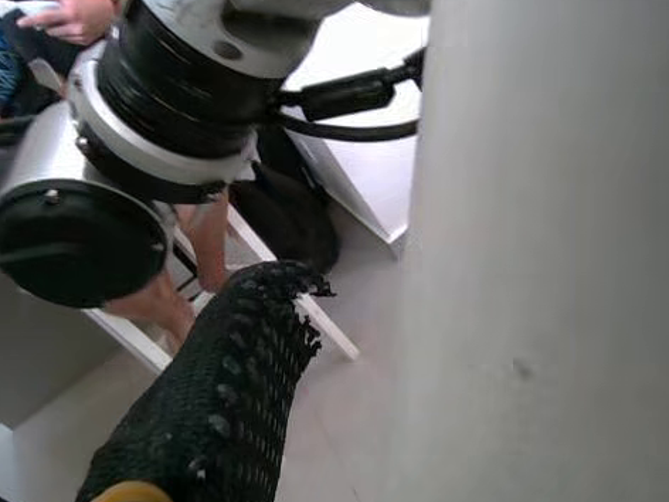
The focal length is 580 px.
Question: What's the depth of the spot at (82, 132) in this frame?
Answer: It's about 205 millimeters away.

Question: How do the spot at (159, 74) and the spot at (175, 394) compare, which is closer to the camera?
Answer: The spot at (175, 394) sits closer.

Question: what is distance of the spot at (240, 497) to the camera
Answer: It's roughly 65 millimeters from the lens.

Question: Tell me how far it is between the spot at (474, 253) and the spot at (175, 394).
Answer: Approximately 38 millimeters.

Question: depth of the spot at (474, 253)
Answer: It's 66 millimeters away.

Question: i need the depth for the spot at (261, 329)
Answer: It's roughly 79 millimeters from the lens.

